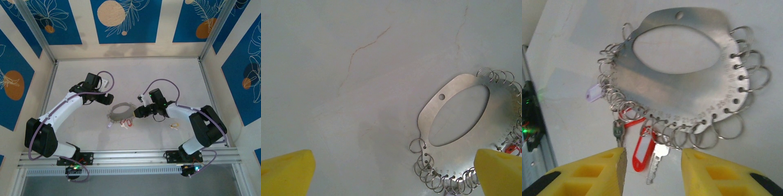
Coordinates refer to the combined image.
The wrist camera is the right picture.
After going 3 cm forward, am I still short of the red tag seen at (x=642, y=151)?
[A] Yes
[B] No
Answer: [A]
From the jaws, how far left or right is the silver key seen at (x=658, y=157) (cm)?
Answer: Right by 0.5 cm
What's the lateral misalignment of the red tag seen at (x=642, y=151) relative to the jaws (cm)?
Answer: Left by 1.1 cm
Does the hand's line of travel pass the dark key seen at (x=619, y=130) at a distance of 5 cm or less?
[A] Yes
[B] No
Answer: [B]
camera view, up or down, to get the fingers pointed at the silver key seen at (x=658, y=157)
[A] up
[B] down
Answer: [B]
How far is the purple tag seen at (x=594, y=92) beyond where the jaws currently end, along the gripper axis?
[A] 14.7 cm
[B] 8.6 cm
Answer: [A]
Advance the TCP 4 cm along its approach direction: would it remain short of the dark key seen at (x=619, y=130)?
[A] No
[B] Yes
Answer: [B]
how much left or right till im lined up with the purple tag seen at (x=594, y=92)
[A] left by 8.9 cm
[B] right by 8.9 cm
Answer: [A]
